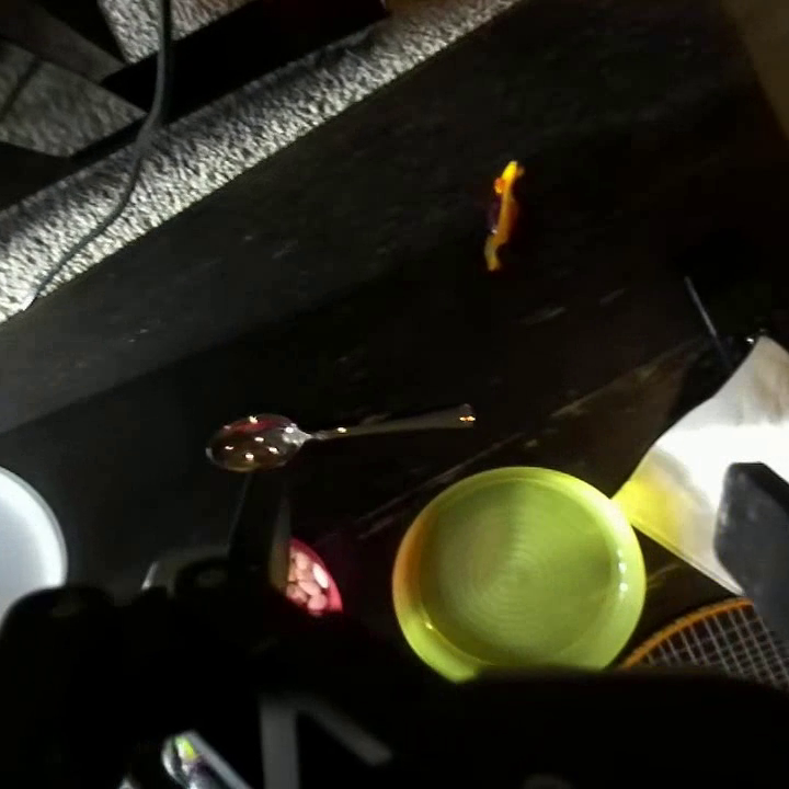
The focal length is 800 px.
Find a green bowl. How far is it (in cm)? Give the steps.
Location: (518, 562)
Edges: (392, 581), (642, 560)
Size in pixels = sqrt((642 - 392)**2 + (581 - 560)**2) = 251 px
Physical size ~ 19.1 cm
Distance from the camera = focal length * physical size / size in pixels = 800 * 19.1 / 251 = 60.9 cm
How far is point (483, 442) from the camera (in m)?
0.602
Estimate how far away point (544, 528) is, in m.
0.619
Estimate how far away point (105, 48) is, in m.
0.849
